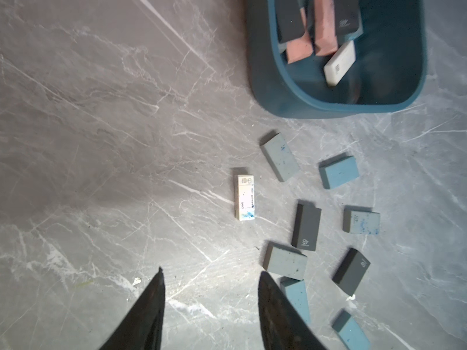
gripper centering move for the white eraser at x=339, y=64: right 14.1cm and up 8.9cm
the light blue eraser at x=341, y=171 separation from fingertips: 20.3cm
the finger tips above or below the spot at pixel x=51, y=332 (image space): above
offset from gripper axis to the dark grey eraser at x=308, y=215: right 10.3cm and down 4.9cm
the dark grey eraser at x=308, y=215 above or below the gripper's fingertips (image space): above
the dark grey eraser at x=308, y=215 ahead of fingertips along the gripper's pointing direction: 10.8cm
